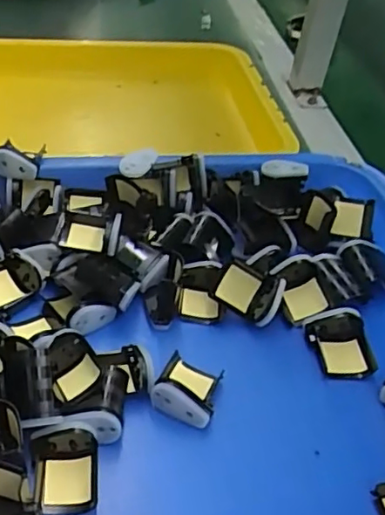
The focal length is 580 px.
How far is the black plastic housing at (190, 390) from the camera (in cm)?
34.7
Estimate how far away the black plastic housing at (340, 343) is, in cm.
36.9
